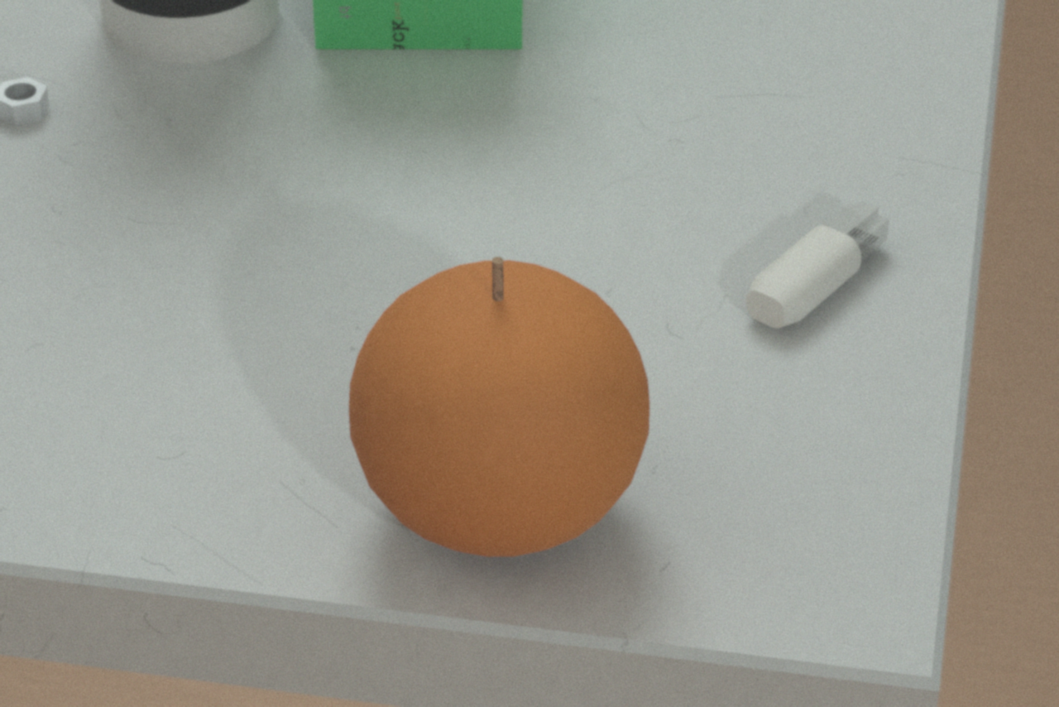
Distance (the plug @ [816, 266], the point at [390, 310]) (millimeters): 130
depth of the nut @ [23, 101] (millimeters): 778
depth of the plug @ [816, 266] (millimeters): 711
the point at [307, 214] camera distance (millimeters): 749
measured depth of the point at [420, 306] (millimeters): 622
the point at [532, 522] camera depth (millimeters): 616
